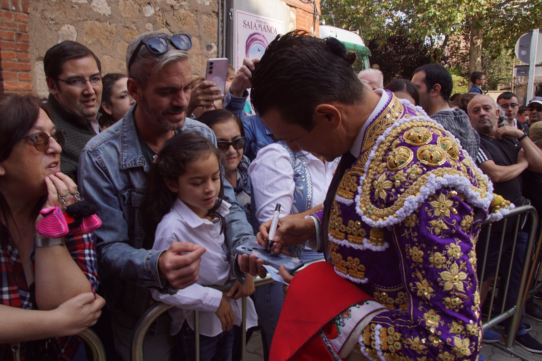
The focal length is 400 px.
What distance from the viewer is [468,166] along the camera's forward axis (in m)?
1.19

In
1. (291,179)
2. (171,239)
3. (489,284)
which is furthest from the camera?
(489,284)

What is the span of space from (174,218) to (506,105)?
22.1ft

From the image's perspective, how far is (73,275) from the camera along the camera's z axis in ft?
4.99

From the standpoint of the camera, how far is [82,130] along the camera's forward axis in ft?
9.11

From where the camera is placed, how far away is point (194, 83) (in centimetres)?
361

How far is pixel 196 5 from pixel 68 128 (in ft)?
13.3

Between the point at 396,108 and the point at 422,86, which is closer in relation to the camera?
the point at 396,108

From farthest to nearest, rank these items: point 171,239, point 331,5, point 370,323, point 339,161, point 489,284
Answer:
point 331,5 → point 489,284 → point 171,239 → point 339,161 → point 370,323

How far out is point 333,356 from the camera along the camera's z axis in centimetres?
132

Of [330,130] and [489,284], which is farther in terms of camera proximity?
[489,284]

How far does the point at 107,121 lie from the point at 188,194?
6.23ft

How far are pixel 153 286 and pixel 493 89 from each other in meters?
29.4

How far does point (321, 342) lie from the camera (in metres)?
1.33

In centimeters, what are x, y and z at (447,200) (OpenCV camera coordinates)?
(48, 6, 108)

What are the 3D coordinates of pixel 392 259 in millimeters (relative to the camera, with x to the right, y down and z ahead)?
(375, 245, 1229)

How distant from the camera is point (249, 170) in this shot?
2.50 metres

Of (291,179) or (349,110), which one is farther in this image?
(291,179)

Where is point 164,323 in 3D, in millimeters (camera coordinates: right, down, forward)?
(-519, 694, 1935)

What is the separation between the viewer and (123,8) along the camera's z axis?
5117mm

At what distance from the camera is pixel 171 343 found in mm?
1985

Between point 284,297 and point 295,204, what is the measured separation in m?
0.54

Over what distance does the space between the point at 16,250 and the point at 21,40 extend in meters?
3.51
